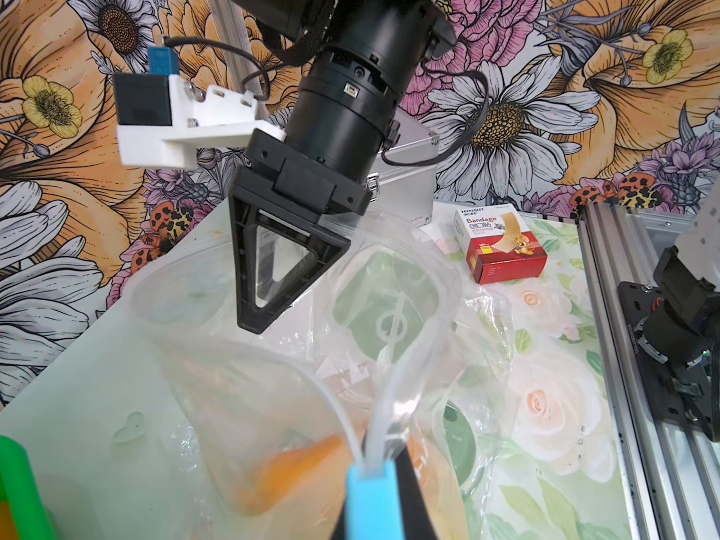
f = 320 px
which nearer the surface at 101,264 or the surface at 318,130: surface at 318,130
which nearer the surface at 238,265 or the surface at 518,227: surface at 238,265
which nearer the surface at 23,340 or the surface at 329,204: surface at 329,204
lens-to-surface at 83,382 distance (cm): 44.7
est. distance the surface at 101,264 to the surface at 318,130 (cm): 49.9
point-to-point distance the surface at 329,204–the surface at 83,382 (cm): 46.3
